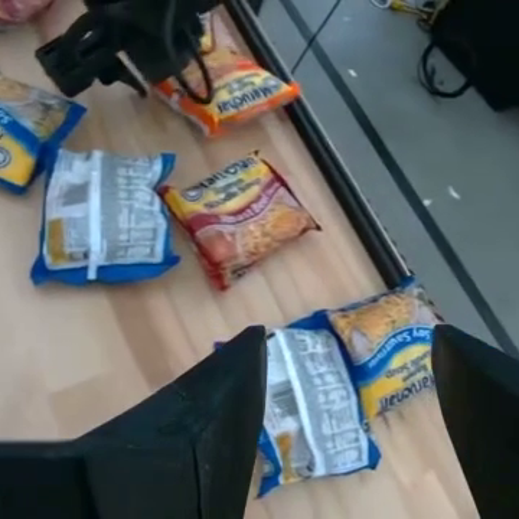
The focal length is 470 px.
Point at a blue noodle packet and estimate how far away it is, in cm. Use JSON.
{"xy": [104, 235], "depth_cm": 38.6}
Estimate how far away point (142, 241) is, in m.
0.400
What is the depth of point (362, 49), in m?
2.268
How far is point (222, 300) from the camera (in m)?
0.442
